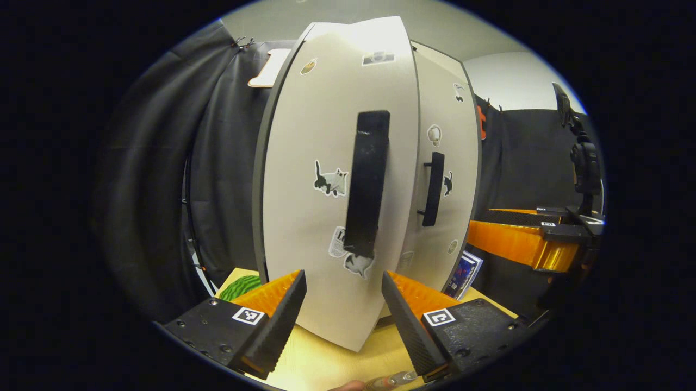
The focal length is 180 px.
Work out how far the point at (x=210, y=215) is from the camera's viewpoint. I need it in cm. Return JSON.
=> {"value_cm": 54.3}
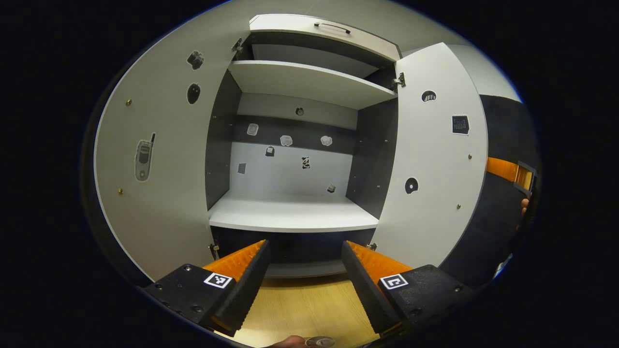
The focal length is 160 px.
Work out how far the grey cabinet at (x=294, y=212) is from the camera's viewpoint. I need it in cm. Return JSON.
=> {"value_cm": 41.4}
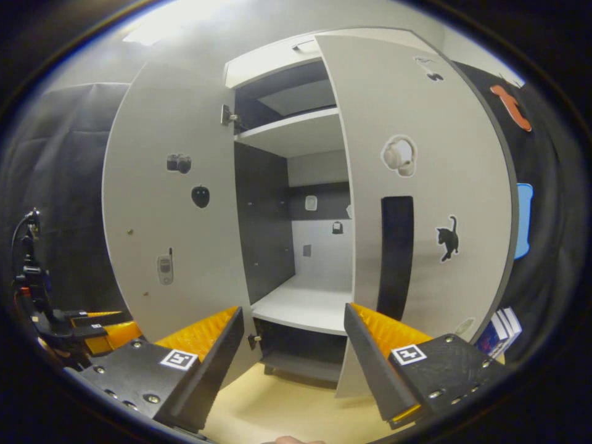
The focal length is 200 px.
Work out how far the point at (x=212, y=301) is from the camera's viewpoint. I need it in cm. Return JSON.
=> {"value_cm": 31.1}
